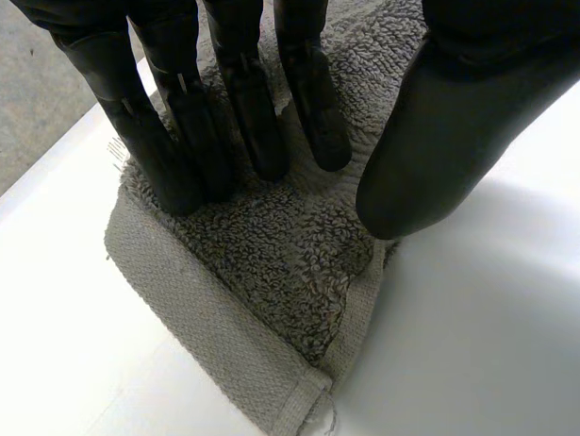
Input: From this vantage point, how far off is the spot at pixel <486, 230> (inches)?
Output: Approx. 9.9 in
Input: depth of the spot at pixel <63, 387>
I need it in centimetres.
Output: Approx. 29.0 cm
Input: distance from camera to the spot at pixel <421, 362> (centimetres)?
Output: Approx. 21.7 cm
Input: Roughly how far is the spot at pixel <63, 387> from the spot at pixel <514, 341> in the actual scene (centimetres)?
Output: Approx. 32.4 cm
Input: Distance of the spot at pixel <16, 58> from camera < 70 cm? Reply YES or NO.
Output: YES
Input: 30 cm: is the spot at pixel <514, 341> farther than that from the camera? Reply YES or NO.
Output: NO
